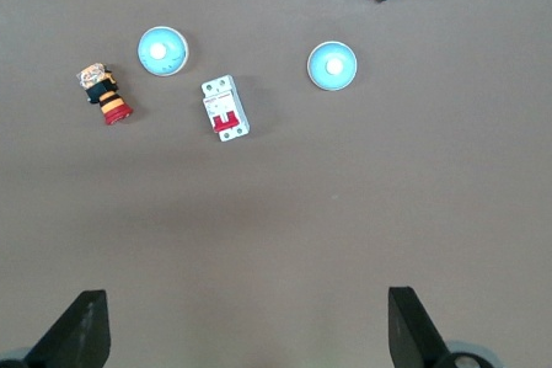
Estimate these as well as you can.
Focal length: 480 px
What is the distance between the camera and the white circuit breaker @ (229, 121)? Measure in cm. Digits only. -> 57.7
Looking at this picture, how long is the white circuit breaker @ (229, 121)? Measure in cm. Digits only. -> 7.6
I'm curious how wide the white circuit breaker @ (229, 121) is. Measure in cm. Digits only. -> 4.0
